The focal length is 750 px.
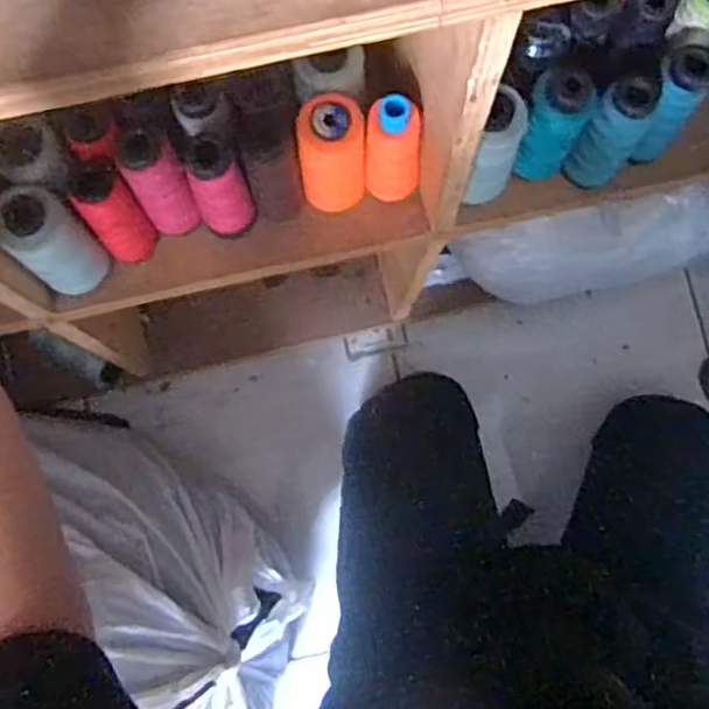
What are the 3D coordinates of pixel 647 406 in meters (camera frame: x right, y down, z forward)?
(0.343, 0.061, 0.876)

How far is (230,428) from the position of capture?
997mm

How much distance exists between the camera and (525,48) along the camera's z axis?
56.3 cm

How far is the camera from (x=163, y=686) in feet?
2.314

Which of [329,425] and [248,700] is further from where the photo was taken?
[329,425]

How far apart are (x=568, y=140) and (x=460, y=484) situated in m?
0.377

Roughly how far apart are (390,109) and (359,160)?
0.237ft

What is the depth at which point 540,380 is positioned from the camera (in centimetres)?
101.1

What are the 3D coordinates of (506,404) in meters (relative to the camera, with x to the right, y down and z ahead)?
(0.206, 0.067, 1.016)

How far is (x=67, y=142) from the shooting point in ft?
1.796

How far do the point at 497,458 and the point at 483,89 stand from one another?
0.680 m

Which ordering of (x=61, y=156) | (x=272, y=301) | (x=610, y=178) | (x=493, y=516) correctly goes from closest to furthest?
(x=61, y=156), (x=610, y=178), (x=493, y=516), (x=272, y=301)

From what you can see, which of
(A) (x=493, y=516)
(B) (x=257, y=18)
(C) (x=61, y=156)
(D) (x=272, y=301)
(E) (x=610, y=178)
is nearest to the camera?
(B) (x=257, y=18)

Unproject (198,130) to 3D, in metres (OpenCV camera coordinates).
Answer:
(-0.115, -0.165, 0.551)

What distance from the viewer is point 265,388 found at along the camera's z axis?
993mm

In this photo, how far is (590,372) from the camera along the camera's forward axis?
39.41 inches

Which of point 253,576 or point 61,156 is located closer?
point 61,156

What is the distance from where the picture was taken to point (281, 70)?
21.36 inches

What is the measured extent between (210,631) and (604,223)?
0.555 m

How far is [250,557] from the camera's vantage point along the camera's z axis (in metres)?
0.814

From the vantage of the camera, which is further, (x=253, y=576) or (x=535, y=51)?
(x=253, y=576)

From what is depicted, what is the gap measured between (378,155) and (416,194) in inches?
2.41

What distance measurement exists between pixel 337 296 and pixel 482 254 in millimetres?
248
